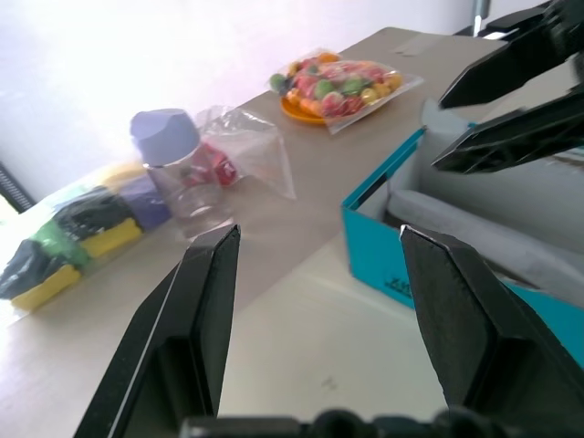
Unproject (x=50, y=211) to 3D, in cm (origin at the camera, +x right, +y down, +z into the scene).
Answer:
(-28.2, -1.1, 41.5)

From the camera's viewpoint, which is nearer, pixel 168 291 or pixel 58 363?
pixel 168 291

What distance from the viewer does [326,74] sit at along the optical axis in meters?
0.571

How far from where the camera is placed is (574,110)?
0.470 ft

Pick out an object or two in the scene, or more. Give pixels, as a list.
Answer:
- clear plastic bag [246,150]

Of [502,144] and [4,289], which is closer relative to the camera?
[502,144]

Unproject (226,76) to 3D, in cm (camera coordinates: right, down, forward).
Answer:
(-13.7, -30.5, 75.4)

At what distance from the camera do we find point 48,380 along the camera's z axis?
33.4 centimetres

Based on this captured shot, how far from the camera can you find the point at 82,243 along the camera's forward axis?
1.411 feet

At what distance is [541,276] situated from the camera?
239 millimetres

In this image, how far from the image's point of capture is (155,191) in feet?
1.457

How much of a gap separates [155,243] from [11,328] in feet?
0.579

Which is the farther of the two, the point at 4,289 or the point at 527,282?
the point at 4,289

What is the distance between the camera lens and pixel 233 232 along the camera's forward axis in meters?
0.094

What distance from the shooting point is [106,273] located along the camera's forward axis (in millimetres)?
427

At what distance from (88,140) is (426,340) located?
0.767 m

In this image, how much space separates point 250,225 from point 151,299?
368 millimetres

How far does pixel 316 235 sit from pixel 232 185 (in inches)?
6.14
